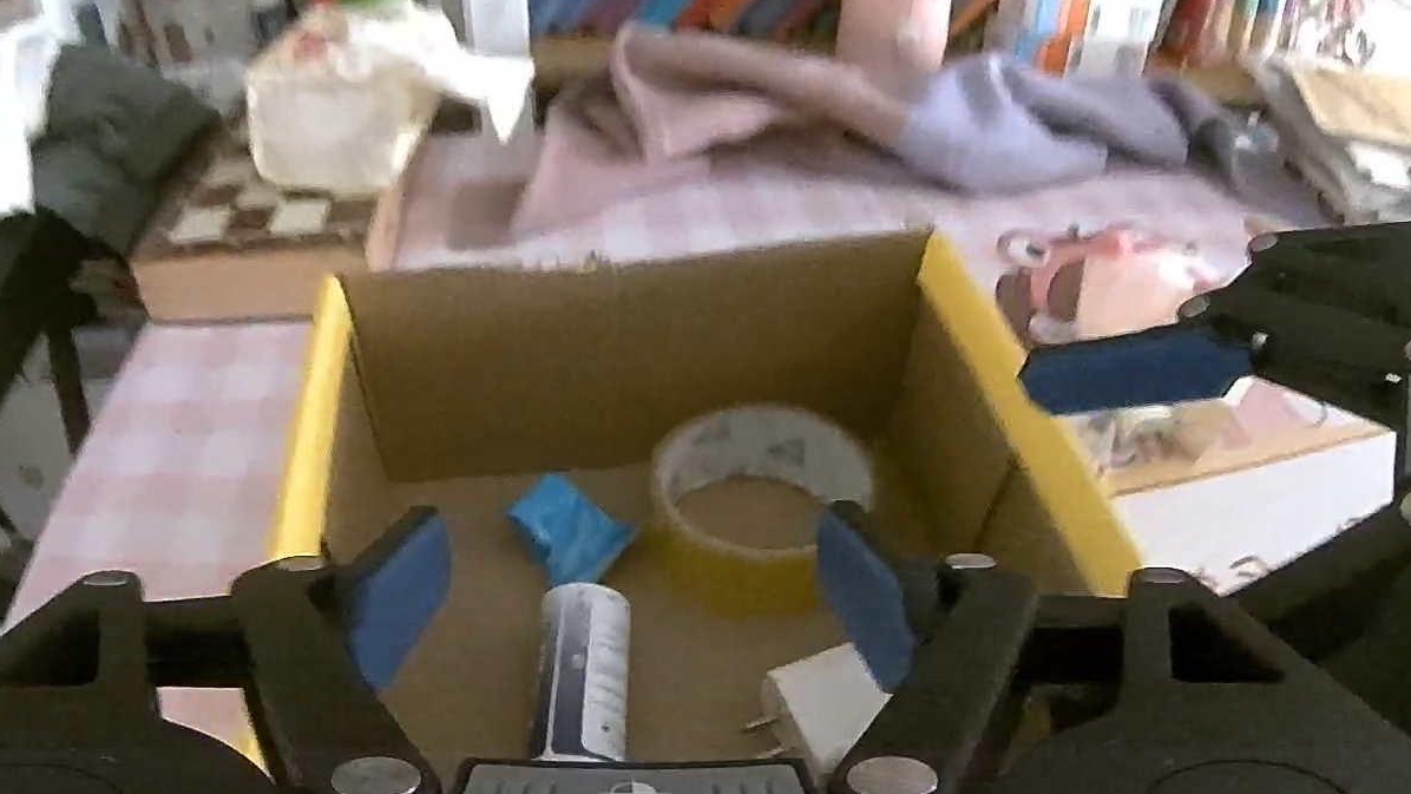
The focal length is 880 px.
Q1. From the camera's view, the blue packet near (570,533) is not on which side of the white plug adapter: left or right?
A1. right

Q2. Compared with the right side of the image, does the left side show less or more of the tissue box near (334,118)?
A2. more

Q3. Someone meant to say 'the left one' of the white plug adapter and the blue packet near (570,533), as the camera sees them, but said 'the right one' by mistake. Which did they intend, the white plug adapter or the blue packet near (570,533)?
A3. the blue packet

